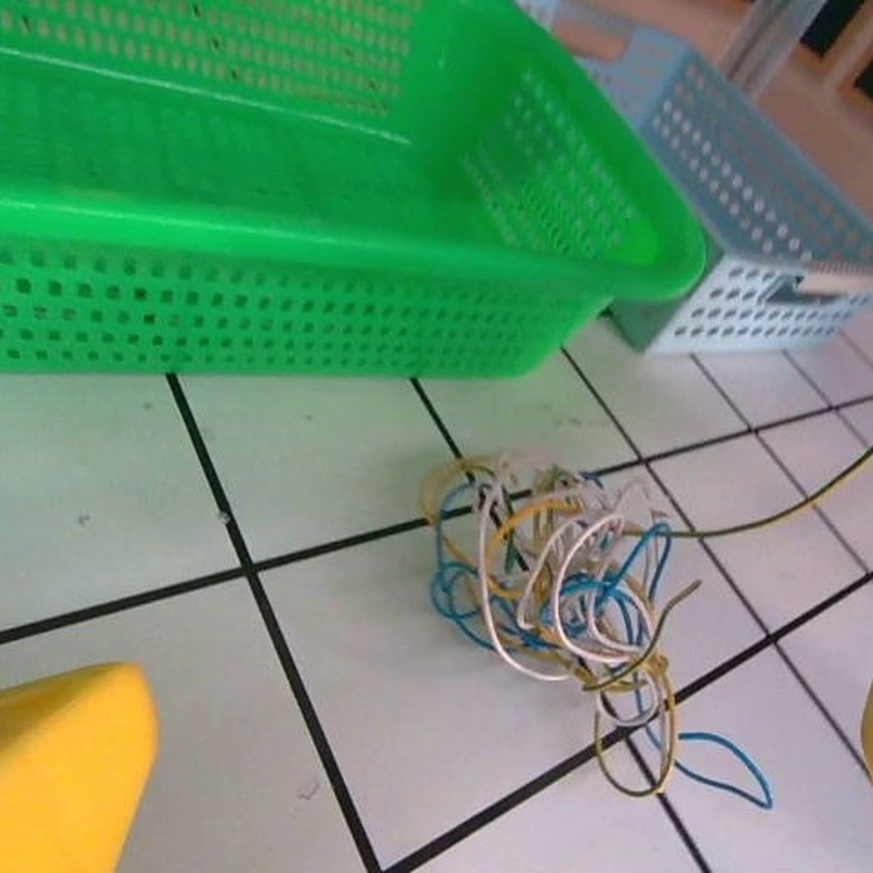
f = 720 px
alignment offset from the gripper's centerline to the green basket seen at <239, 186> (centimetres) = left 12.8, up 2.9
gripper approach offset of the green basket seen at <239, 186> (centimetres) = 29.5
